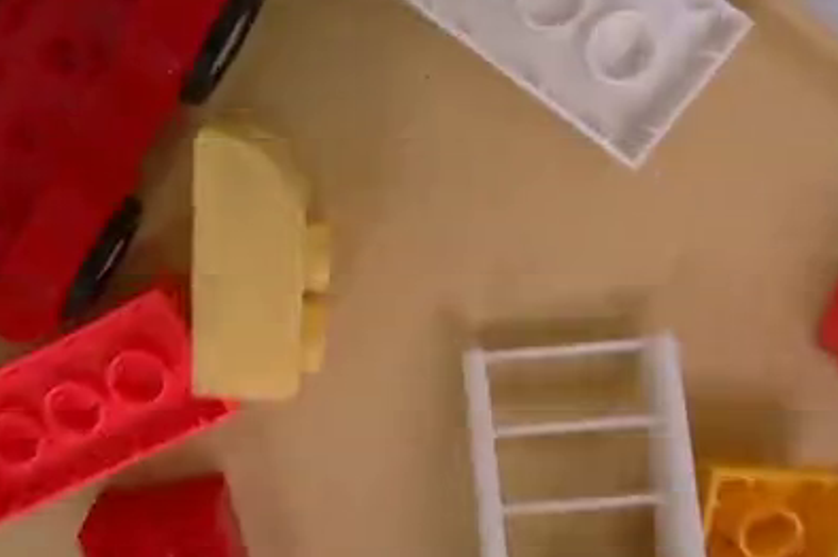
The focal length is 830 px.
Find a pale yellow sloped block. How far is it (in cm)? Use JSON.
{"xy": [249, 258], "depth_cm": 14.9}
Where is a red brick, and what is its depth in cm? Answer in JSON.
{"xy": [79, 402], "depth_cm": 17.9}
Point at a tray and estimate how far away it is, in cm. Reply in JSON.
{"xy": [394, 258], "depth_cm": 18.1}
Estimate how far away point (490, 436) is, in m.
0.170
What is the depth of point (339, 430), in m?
0.195
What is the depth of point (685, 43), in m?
0.153
